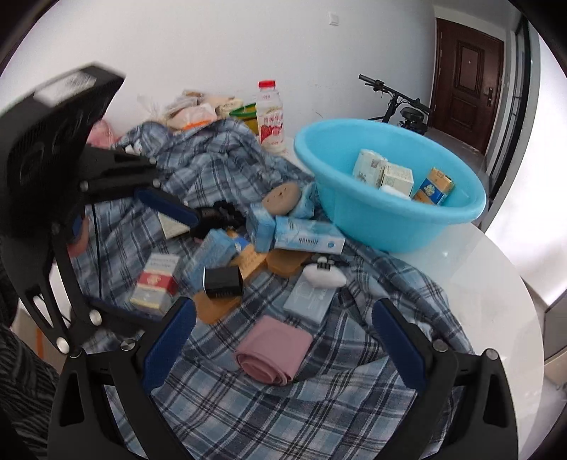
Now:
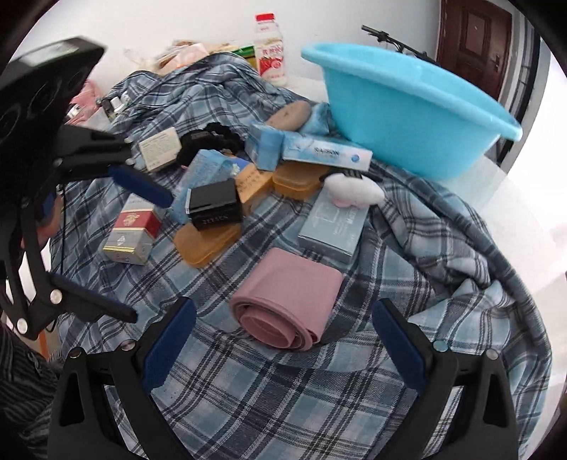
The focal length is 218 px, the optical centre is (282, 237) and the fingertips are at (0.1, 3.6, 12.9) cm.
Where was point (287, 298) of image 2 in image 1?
[272, 351]
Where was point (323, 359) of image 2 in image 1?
[295, 391]
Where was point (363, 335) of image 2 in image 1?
[323, 377]
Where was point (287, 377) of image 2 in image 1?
[271, 402]
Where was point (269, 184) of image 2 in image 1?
[263, 263]
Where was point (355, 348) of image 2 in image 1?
[317, 385]
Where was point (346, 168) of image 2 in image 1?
[323, 254]
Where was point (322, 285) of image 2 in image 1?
[297, 343]
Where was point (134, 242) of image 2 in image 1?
[158, 300]
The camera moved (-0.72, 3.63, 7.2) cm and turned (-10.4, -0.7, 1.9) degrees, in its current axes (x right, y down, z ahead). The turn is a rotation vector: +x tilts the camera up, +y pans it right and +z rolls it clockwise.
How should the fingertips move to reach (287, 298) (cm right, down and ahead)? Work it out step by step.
In image 1: (272, 351)
Lens distortion: too large to triangulate
Depth ~ 12.8 cm
Right of the camera = (x - centre x) * depth / focal length = (287 - 282) * 12.8 / 218 = 0.3 cm
Down from the camera = (y - centre y) * depth / focal length = (298 - 237) * 12.8 / 218 = 3.6 cm
Offset = (right, down, depth) - fingertips = (0.3, 3.6, 12.8) - (0.1, 3.6, 12.9) = (0.2, 0.0, -0.1) cm
Would closing now pinch that exact spot? yes
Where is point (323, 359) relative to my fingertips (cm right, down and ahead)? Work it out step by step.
In image 1: (295, 391)
Lens distortion: large, but it mostly cancels out here
With the camera's turn undone = (295, 391) rotated by (10.4, 0.7, -1.9) degrees = (300, 338)
Disparity in x = 300 - 323 = -23 px
Pixels from centre = 300 - 282 = 18 px
Depth = (focal length * move right - pixels from centre * move ahead) / disparity = (218 * (-0.72) - 18 * 7.2) / (-23) = (-156.96 - 129.6) / (-23) = -286.56 / (-23) = 12.5 cm
Right of the camera ~ 2.7 cm
Down from the camera ~ 8.0 cm
Offset = (right, down, depth) - fingertips = (2.7, 8.0, 12.5) - (0.1, 3.6, 12.9) = (2.6, 4.4, -0.4) cm
Would closing now pinch that exact spot? no
